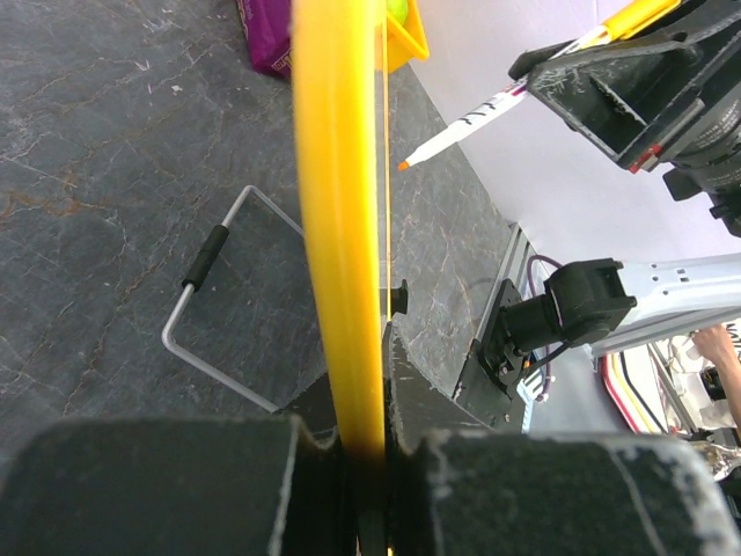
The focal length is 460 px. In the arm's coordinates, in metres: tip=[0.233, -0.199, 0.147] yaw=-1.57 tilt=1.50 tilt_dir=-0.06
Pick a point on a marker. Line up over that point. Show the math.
Marker: pixel (492, 109)
Going straight down, the gripper lands at: (176, 430)
Gap right in the image ≈ 0.056 m
Gap up in the image ≈ 0.145 m
Image right, in the arm's axes = (cos(yaw), sin(yaw)) = (cos(-1.57), sin(-1.57)) = (0.001, -1.000)
Image up, in the arm's axes = (-sin(yaw), cos(yaw)) = (1.000, 0.001)
Move = gap right · image right + gap up · image up = 0.056 · (0.001, -1.000) + 0.145 · (1.000, 0.001) = (0.145, -0.056) m
New position = tip + move = (0.233, -0.199) + (0.145, -0.056) = (0.378, -0.255) m
Length of the move = √(0.145² + (-0.056)²) = 0.155 m
Lined up to begin with (within 0.02 m)? 0.155 ≥ 0.02, so no
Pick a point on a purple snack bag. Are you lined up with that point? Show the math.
Purple snack bag: pixel (271, 26)
Going straight down, the gripper lands at: (176, 430)
Gap right in the image ≈ -0.020 m, after correcting for the viewing angle (in raw pixels, the point is right of the landing spot)
Gap up in the image ≈ 0.332 m
Image right, in the arm's axes = (cos(yaw), sin(yaw)) = (cos(-1.57), sin(-1.57)) = (0.001, -1.000)
Image up, in the arm's axes = (-sin(yaw), cos(yaw)) = (1.000, 0.001)
Move = gap right · image right + gap up · image up = -0.020 · (0.001, -1.000) + 0.332 · (1.000, 0.001) = (0.332, 0.020) m
New position = tip + move = (0.233, -0.199) + (0.332, 0.020) = (0.565, -0.179) m
Length of the move = √(0.332² + 0.020²) = 0.333 m
Lined up (within 0.02 m)? 0.333 ≥ 0.02, so no
